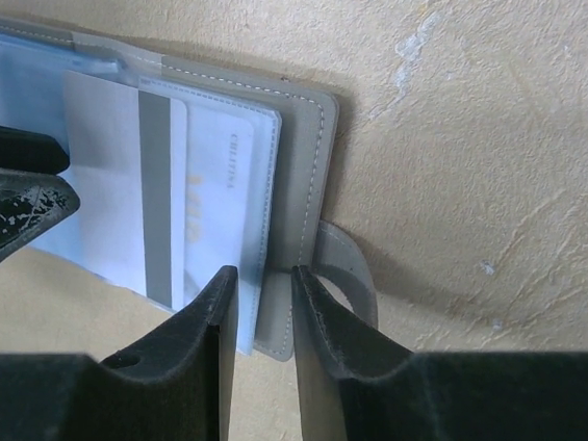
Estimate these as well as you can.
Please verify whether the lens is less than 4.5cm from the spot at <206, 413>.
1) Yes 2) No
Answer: 2
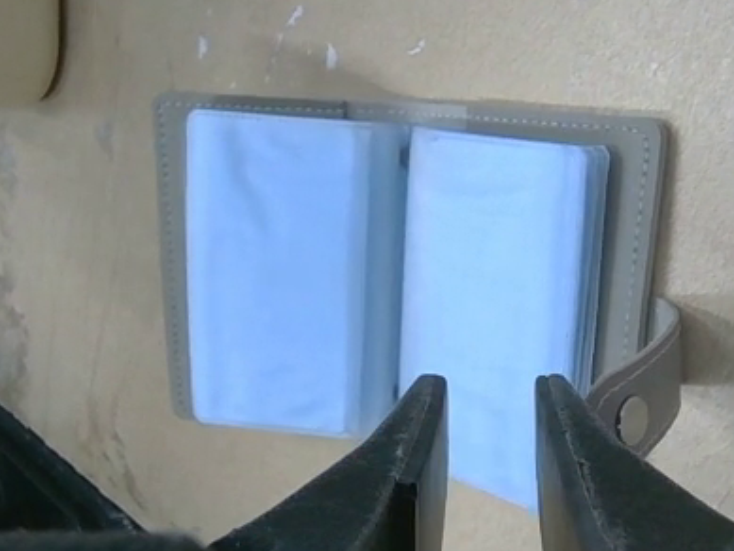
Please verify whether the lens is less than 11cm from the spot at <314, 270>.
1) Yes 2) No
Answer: 2
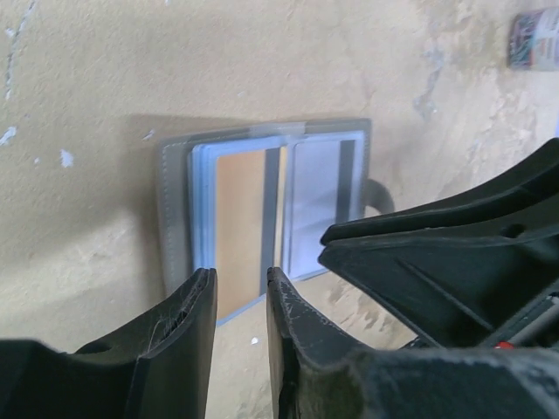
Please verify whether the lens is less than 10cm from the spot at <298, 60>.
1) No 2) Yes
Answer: 1
